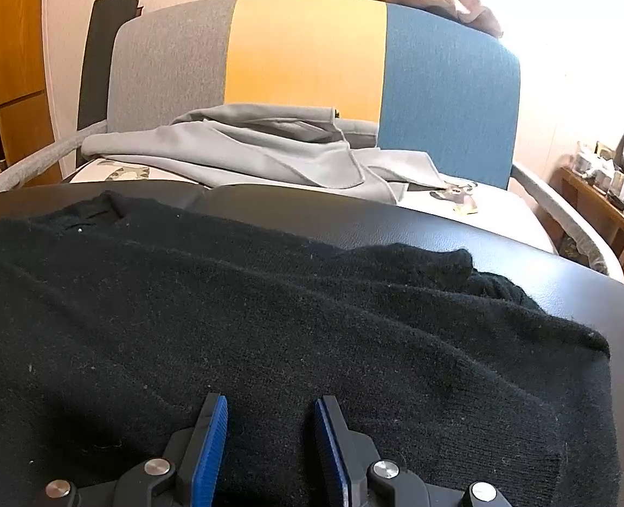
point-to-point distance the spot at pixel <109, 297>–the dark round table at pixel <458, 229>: 0.300 m
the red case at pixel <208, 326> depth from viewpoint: Not in frame
